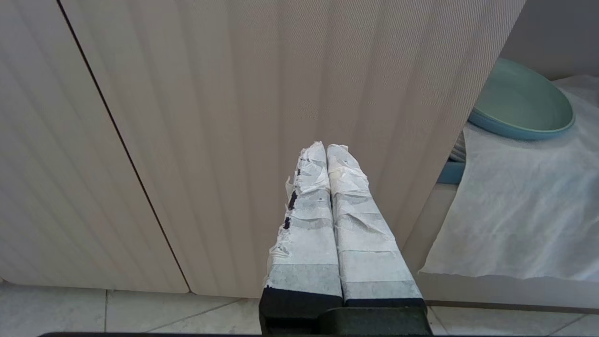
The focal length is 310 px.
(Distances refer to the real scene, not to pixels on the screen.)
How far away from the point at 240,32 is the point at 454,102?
9.12 inches

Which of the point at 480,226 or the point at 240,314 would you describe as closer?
the point at 480,226

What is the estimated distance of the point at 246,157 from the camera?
398 mm

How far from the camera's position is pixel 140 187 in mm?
448

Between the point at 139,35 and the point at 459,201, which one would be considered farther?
the point at 459,201

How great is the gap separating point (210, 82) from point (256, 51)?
0.062m

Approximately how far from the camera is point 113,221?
1.667 feet

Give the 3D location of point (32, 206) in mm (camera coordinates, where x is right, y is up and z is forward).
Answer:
(-425, -61, 494)

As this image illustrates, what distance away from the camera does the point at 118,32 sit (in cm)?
29.9

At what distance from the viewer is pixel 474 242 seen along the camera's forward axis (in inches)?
20.80

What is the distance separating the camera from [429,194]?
0.464m

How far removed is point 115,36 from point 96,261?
0.485 metres

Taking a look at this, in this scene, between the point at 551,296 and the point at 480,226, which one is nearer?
the point at 480,226

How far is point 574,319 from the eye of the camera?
0.729 meters

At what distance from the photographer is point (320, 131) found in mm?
367

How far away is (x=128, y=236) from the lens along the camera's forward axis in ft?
1.761

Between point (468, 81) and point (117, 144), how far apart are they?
0.414 metres

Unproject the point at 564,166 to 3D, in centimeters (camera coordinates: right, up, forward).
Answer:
(37.0, 0.2, 43.3)

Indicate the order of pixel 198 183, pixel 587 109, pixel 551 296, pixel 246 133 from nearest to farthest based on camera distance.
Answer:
pixel 246 133 → pixel 198 183 → pixel 587 109 → pixel 551 296

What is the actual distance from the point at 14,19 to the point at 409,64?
37.7 centimetres

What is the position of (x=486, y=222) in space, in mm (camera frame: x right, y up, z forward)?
(296, -85, 492)

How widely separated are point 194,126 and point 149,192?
6.06 inches

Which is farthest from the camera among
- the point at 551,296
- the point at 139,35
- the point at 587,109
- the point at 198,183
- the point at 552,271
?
the point at 551,296
